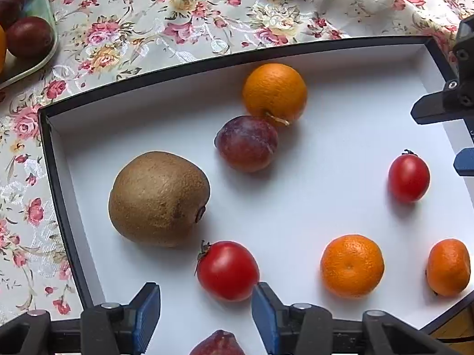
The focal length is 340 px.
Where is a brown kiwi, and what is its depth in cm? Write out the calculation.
Location: (160, 193)
Edge pixels: (113, 183), (202, 215)
Size in the image = √((202 − 113)² + (215 − 183)²) = 95 px
Physical size ≈ 5.1 cm
Distance from the camera = focal length × physical size ÷ size in the image = 340 × 5.1 ÷ 95 = 18.3 cm
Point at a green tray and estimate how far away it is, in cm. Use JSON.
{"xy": [37, 5], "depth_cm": 23.6}
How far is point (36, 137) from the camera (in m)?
0.21
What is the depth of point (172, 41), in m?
0.24
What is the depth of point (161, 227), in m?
0.17
